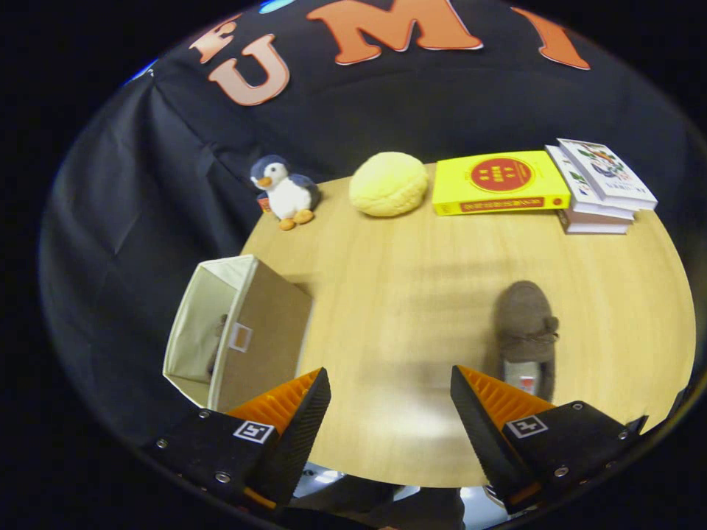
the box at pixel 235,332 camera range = 11.3 inches
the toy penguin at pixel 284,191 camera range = 23.0 inches
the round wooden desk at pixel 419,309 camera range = 14.2 inches
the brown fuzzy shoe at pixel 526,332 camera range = 8.3 inches
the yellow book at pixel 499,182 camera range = 15.0 inches
